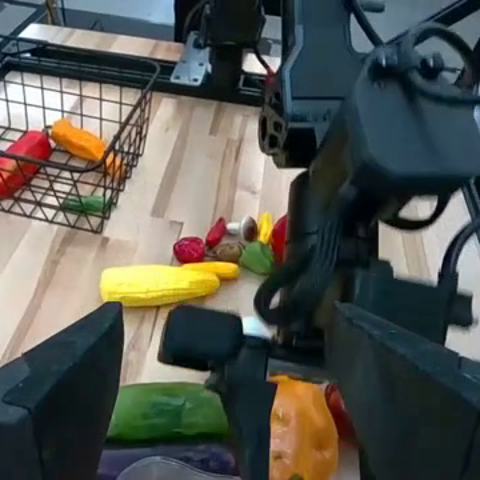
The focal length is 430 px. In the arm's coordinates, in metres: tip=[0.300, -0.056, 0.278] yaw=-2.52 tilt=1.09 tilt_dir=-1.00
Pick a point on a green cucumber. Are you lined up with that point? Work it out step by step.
Green cucumber: at (163, 410)
Spot straight below the gripper: below the image
Gap right in the image ≈ -0.008 m
Gap up in the image ≈ 0.073 m
Image right, in the arm's axes = (cos(yaw), sin(yaw)) = (cos(-2.52), sin(-2.52)) = (-0.813, -0.582)
Image up, in the arm's axes = (-sin(yaw), cos(yaw)) = (0.582, -0.813)
Move = gap right × image right + gap up × image up = -0.008 × (-0.813, -0.582) + 0.073 × (0.582, -0.813) = (0.049, -0.055) m
Target = tip + move = (0.300, -0.056) + (0.049, -0.055) = (0.349, -0.111) m
Length of the move = √(0.049² + (-0.055)²) = 0.074 m
Lined up (within 0.02 m)? 0.074 ≥ 0.02, so no
